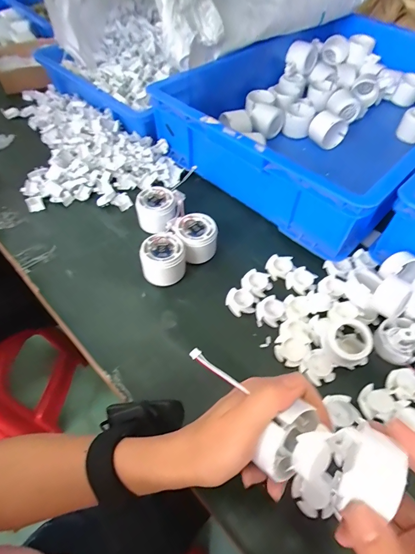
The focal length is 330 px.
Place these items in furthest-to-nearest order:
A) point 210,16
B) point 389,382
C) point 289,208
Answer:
point 210,16 > point 289,208 > point 389,382

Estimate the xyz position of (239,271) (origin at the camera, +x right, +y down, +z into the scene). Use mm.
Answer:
(46, -8, 472)

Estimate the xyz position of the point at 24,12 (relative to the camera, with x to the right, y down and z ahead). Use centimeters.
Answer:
(-54.2, -78.4, 97.5)

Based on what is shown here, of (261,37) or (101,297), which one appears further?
(261,37)

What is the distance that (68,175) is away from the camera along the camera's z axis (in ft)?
1.860

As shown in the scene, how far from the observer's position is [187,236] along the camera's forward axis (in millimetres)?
456

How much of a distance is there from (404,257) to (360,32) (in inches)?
26.30

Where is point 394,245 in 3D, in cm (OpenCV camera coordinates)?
(25.7, -4.4, 45.1)

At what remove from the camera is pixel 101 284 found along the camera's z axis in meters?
0.463

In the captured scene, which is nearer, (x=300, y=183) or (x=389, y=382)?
(x=389, y=382)

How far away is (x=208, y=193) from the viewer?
58.7 cm

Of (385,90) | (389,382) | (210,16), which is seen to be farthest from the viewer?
(385,90)

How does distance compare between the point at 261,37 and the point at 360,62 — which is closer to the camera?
the point at 261,37

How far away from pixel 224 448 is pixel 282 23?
0.771m

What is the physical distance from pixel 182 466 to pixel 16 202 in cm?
50.9

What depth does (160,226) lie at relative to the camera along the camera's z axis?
0.503 m

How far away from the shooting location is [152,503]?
0.601 meters

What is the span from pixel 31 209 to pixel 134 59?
1.295 feet

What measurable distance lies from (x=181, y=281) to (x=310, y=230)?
0.204 meters

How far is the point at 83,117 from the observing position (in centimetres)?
61.6

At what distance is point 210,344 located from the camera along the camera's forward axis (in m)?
0.414

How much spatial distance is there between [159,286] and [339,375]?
0.844 feet

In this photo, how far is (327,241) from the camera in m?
0.472
